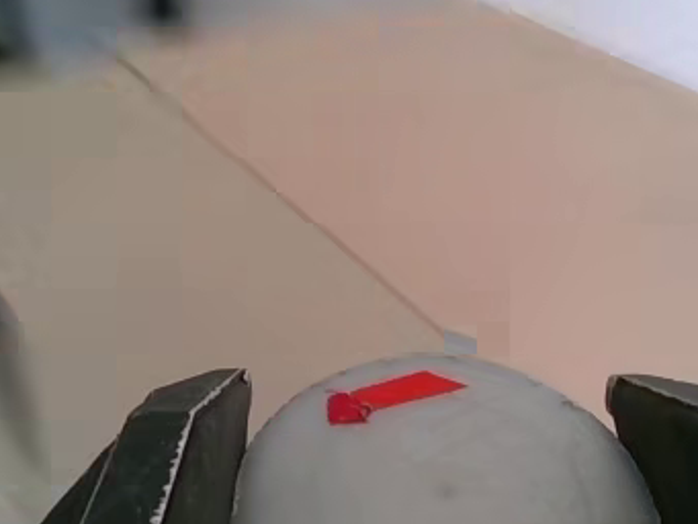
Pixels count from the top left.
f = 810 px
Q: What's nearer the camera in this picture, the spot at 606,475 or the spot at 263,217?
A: The spot at 606,475.
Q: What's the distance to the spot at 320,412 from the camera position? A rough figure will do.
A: 9 cm.
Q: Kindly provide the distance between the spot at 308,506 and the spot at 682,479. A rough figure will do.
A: 4 cm.
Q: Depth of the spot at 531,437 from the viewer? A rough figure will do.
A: 9 cm.
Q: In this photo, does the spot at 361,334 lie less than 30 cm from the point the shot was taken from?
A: Nope.
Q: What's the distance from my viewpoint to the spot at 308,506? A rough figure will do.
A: 8 cm.
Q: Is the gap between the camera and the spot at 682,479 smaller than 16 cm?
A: Yep.
